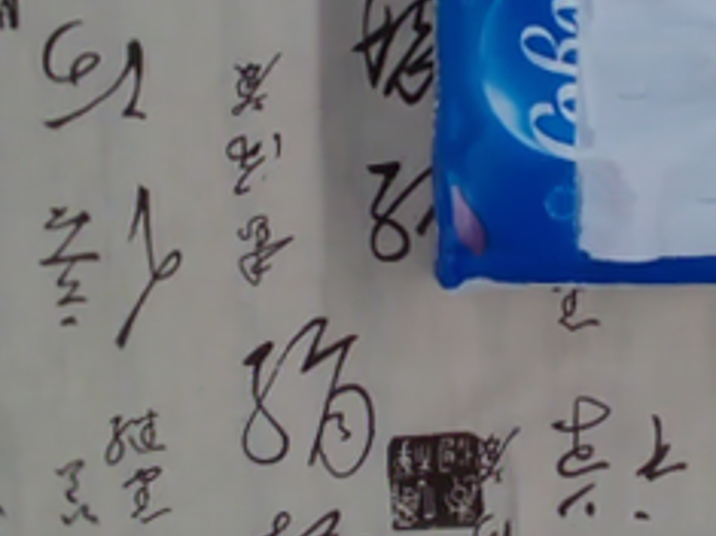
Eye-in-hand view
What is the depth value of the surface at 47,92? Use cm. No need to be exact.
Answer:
45
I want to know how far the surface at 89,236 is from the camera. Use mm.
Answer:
451
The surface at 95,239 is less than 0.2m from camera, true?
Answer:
no
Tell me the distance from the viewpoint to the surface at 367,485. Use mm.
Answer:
448
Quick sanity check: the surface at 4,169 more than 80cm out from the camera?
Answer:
no
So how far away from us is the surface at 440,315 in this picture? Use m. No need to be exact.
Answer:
0.44
